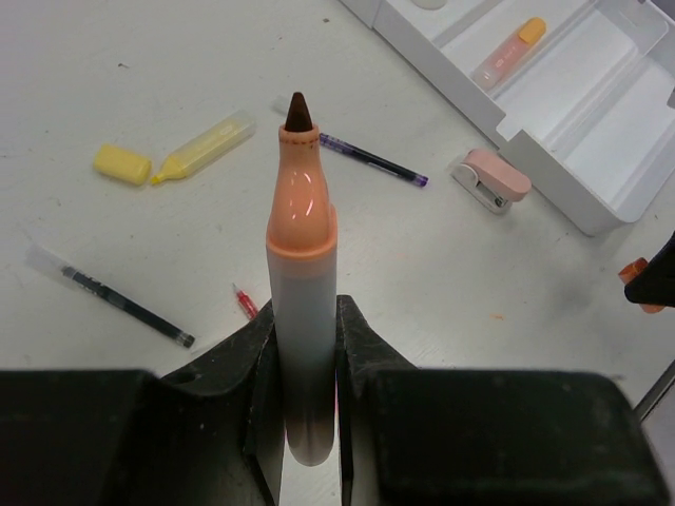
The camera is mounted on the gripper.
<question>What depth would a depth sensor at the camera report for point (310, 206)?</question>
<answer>81 mm</answer>
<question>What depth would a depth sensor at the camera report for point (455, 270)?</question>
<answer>378 mm</answer>
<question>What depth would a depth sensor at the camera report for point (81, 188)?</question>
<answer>337 mm</answer>
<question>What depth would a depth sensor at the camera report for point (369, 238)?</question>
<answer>371 mm</answer>
